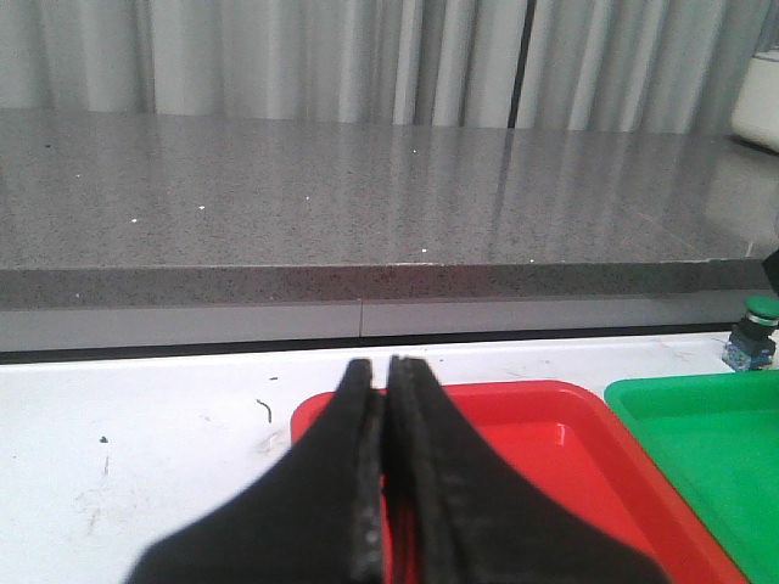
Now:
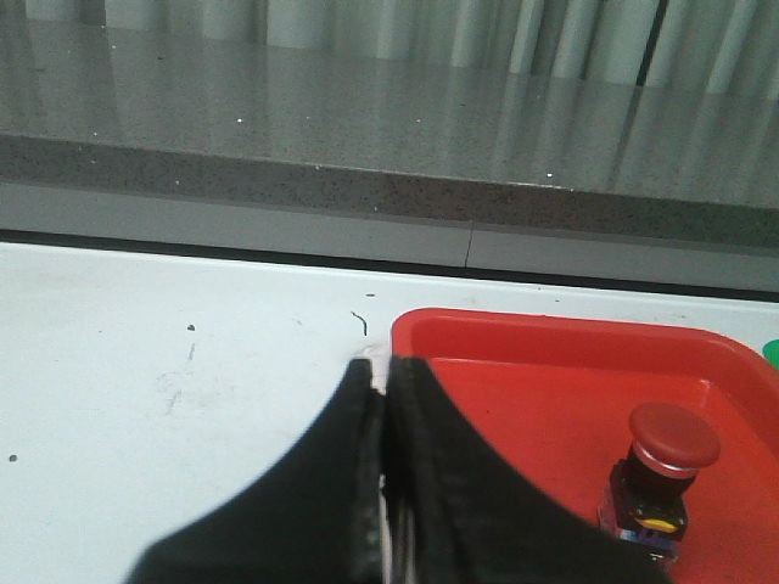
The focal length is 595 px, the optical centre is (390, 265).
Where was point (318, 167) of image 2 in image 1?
[213, 268]
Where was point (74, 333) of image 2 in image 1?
out of view
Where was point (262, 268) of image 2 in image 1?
[168, 364]
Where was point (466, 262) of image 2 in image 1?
[361, 331]
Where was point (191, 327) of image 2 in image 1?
[104, 440]
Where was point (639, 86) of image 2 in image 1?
[510, 130]
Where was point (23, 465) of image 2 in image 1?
out of view
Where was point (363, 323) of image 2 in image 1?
[267, 409]
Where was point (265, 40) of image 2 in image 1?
[155, 109]
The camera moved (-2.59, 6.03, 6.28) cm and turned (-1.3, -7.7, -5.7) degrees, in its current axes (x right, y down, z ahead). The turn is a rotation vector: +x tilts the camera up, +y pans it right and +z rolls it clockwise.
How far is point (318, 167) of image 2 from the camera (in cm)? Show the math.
Match in image 1: (213, 268)
Lens distortion: small
With the camera's turn undone = (213, 268) rotated by (1.3, 7.7, 5.7) degrees = (298, 241)
Disparity in y = 241 − 167 = 74 px
Pixels from centre = 241 − 265 = -24 px
Depth = (focal length × move down − pixels from centre × move ahead) / disparity = (595 × 6.03 − (-24) × 6.28) / 74 = (3587.85 − (-150.72)) / 74 = 3738.57 / 74 = 50.5 cm
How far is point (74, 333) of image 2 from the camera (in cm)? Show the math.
Match in image 1: out of view, so can't triangulate
Depth ≈ 41.7 cm
